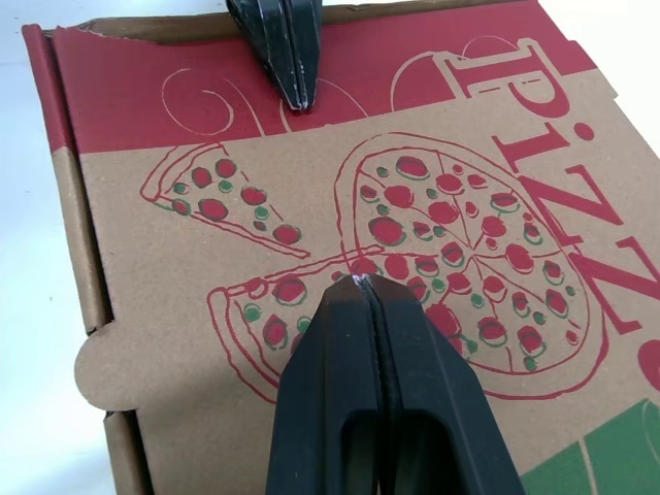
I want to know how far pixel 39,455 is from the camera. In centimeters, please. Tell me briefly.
Pixel 39,455 sits about 13.2 centimeters away.
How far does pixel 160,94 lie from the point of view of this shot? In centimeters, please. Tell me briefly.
About 12.0 centimeters.
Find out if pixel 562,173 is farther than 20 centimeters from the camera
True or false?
false
